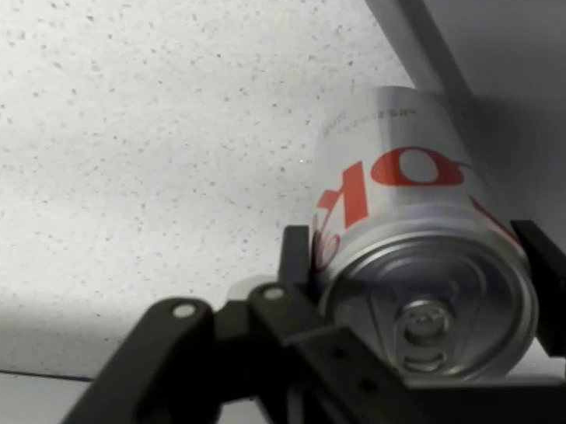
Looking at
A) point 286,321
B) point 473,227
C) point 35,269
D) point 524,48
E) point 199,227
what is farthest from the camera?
point 35,269

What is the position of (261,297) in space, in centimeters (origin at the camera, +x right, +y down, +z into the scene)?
(-0.5, 1.8, 12.3)

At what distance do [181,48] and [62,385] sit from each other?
0.941 feet

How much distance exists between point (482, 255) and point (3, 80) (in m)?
0.265

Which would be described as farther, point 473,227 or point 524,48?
point 524,48

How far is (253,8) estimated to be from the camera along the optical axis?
0.863ft

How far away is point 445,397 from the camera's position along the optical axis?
0.299ft

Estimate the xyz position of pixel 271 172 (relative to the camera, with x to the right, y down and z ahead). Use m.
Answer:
(-0.006, -0.022, 0.315)

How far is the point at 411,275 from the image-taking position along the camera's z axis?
0.138 meters

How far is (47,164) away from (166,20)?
116 mm

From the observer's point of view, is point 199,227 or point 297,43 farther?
point 199,227

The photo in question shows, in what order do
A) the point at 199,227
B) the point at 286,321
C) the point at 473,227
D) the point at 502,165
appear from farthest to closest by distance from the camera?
the point at 199,227 > the point at 502,165 > the point at 473,227 > the point at 286,321

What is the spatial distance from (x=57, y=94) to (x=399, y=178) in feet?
0.712

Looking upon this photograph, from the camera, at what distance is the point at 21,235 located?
14.20 inches

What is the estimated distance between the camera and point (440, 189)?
0.146 m

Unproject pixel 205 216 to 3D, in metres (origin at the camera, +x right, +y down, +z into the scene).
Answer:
(-0.045, 0.002, 0.337)

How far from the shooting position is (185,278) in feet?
1.208

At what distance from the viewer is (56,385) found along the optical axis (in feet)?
1.430

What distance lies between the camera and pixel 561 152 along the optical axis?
0.286 meters

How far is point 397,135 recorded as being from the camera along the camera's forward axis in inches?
6.82

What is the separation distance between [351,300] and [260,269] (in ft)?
0.711

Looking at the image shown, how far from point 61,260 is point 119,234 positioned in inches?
1.91

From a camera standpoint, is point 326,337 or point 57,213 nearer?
point 326,337
